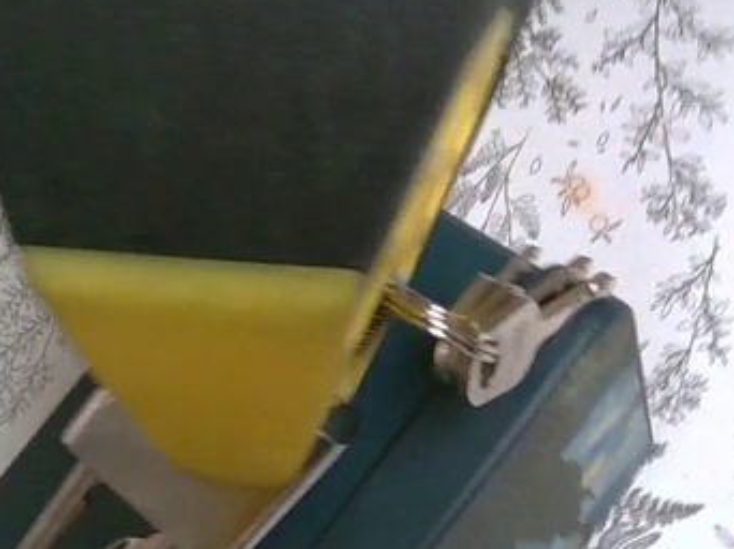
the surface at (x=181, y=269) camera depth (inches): 3
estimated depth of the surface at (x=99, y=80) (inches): 3
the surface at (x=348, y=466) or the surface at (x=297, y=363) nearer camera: surface at (x=297, y=363)
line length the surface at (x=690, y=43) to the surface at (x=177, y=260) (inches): 10
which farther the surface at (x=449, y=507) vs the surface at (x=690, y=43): surface at (x=690, y=43)
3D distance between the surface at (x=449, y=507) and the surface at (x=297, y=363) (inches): 2
